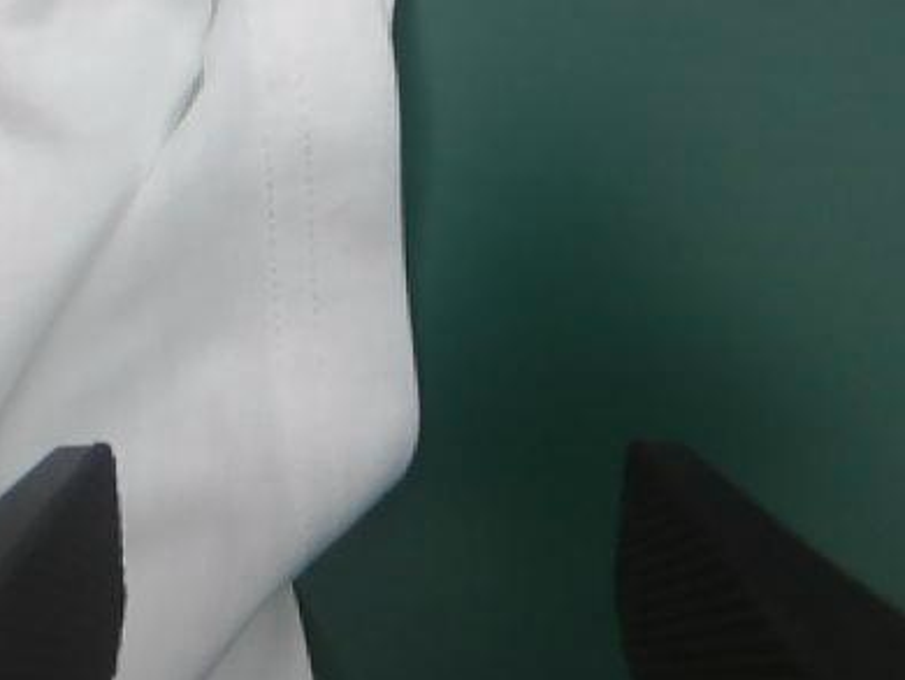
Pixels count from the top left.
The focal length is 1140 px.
How far is the stitched sleeve hem located at x=302, y=256 laterally from where the fingertips are?
About 0.3 in to the left, I think.

